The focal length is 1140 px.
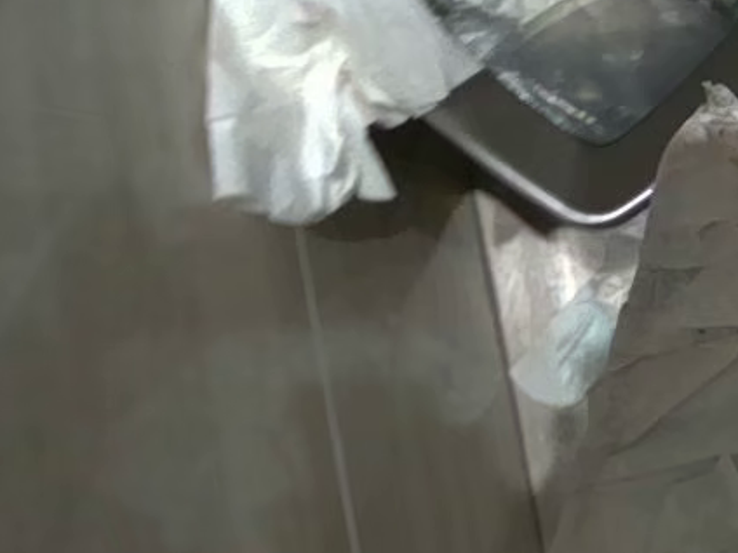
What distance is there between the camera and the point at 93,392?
0.331 metres

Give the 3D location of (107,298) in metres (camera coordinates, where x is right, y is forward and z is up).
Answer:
(-0.070, 0.344, -0.005)

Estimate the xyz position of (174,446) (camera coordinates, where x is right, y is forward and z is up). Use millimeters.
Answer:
(-54, 361, -49)

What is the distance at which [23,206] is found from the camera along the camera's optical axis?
12.54 inches

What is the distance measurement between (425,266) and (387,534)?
161 mm

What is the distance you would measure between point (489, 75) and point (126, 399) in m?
0.176

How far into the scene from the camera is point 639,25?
18.12 inches

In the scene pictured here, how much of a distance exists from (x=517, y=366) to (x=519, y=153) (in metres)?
0.298

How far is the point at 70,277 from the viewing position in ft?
1.086

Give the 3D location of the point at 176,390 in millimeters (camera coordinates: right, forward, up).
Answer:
(-55, 369, -34)

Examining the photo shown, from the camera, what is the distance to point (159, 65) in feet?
1.300

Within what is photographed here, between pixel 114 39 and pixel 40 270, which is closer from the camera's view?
pixel 40 270

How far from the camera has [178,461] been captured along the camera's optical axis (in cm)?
36.1

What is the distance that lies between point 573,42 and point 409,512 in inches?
8.58

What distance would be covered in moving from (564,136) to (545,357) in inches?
11.36

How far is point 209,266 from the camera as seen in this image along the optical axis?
1.318ft

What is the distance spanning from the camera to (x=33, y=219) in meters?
0.322

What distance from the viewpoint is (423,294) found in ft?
1.952

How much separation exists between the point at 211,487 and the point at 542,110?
177mm
